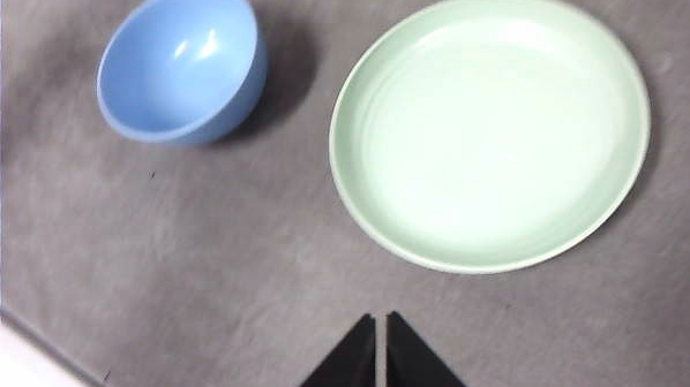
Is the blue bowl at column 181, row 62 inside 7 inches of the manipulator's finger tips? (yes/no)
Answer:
no
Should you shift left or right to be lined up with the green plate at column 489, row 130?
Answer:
right
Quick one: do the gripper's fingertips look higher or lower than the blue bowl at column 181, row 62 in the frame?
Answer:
lower
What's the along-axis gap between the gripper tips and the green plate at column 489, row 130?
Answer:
9.6 inches
